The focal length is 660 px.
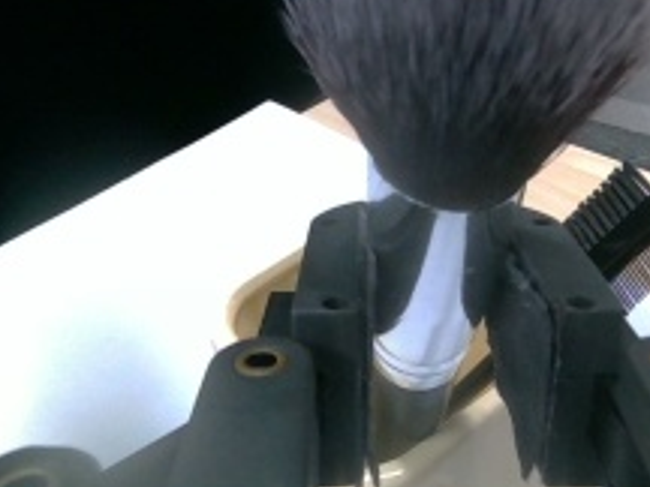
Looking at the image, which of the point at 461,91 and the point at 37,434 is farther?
the point at 37,434

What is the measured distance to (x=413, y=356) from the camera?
0.326ft

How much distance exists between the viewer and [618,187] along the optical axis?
13.5 cm

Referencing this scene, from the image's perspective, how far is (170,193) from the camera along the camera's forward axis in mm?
448

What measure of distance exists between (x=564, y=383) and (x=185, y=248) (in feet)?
1.103

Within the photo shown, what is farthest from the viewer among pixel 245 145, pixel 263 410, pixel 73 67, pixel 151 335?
pixel 73 67

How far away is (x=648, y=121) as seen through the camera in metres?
1.528

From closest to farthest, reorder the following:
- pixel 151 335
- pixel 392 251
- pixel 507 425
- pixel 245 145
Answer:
pixel 392 251, pixel 507 425, pixel 151 335, pixel 245 145

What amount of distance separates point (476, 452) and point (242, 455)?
0.067m

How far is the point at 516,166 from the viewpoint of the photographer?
7.5 cm

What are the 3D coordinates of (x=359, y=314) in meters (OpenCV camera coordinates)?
(0.004, 0.008, 0.076)

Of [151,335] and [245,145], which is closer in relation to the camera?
[151,335]

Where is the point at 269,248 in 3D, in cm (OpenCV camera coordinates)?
(-3.0, 0.2, 37.2)

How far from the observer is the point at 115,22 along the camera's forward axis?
0.857 metres

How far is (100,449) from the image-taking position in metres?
0.292

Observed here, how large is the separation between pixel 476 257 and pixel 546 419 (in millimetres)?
23

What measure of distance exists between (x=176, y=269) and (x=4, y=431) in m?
0.116

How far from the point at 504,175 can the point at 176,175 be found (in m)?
0.411

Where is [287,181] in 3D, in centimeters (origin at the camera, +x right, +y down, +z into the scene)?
(-2.3, -4.0, 42.2)

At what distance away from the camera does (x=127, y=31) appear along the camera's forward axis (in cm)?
87.1

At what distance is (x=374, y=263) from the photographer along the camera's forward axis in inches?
3.57

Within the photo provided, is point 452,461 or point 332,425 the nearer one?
point 332,425

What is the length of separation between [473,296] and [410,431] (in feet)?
0.102
